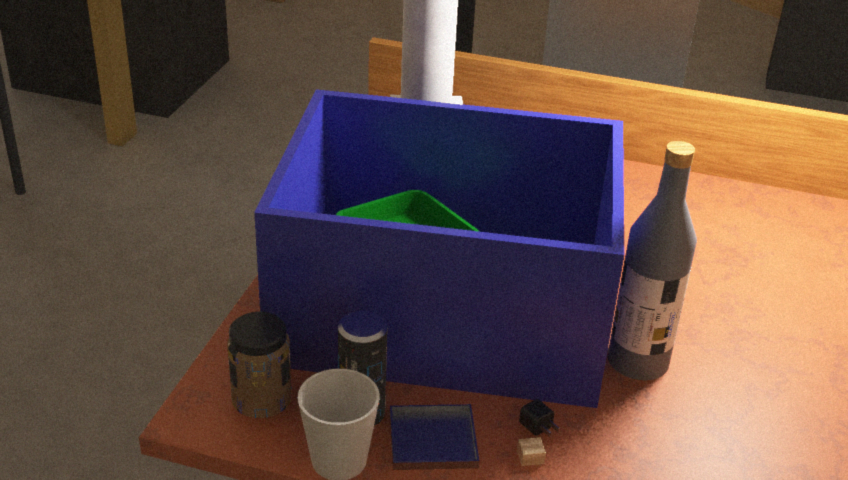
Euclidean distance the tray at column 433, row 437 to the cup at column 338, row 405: 0.12 m
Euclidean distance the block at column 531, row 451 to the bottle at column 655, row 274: 0.24 m
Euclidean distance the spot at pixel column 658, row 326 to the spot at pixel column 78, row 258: 1.89 m
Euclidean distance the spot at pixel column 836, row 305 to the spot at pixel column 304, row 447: 0.74 m
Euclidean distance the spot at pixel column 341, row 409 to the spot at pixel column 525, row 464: 0.21 m
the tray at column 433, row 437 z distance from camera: 1.22 m
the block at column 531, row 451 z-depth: 1.18 m
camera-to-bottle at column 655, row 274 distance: 1.23 m
